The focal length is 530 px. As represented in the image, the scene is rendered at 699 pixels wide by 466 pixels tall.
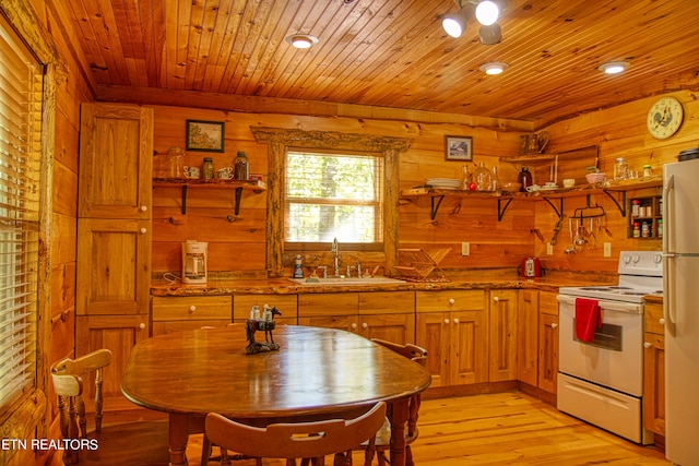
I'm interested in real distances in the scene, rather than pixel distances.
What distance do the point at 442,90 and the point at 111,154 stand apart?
2.40 meters

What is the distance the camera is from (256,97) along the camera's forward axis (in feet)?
13.7

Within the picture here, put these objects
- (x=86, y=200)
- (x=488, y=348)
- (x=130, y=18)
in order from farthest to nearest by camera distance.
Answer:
(x=488, y=348), (x=86, y=200), (x=130, y=18)

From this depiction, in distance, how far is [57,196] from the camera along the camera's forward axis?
274 centimetres

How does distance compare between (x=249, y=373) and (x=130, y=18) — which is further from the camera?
(x=130, y=18)

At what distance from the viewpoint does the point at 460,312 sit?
13.3 feet

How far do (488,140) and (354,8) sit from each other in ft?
8.31

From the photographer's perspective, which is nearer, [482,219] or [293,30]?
[293,30]

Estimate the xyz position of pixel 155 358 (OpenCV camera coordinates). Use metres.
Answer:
(-0.73, 0.47, 1.98)

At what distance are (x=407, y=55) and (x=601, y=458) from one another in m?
2.60

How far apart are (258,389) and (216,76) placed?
2.71m

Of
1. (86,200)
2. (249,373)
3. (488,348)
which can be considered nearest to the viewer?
(249,373)

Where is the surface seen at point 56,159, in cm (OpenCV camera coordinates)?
(-149, -37, 268)

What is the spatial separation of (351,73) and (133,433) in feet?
8.54

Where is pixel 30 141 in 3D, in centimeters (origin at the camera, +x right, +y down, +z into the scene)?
(-133, -38, 219)

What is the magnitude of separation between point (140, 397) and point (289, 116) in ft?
10.1

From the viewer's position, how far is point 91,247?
339 centimetres

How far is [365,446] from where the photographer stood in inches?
68.4

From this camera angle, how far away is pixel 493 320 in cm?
412

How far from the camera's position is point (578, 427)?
11.3ft

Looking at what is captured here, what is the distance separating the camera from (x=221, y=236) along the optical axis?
407cm

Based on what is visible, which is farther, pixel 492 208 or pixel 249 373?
pixel 492 208

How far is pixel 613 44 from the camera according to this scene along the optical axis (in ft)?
9.93
